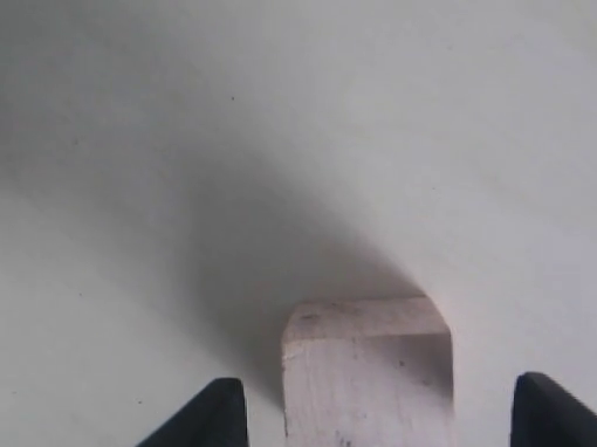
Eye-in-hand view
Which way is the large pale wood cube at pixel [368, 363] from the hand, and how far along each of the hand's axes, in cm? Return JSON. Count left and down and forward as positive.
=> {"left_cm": 0.2, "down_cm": -0.7, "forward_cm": 1.0}
